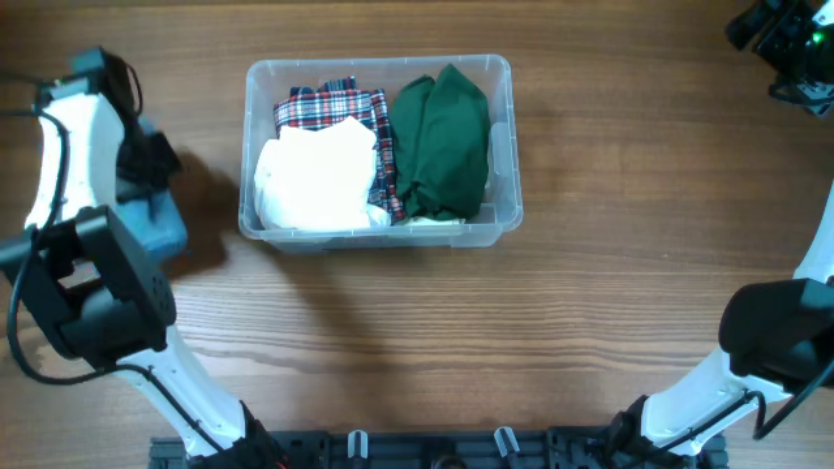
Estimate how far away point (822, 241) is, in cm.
46.2
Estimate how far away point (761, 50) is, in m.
0.620
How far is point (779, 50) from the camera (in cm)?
62.0
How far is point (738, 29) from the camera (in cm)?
63.9
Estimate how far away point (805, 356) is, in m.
0.477
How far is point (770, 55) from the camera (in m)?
0.621
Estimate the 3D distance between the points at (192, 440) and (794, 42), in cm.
75.5
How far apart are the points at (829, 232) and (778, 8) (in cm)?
29.8
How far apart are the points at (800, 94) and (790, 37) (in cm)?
6.4
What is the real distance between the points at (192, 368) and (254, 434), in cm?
14.0
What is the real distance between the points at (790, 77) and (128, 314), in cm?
69.1
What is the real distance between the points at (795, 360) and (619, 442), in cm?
28.1
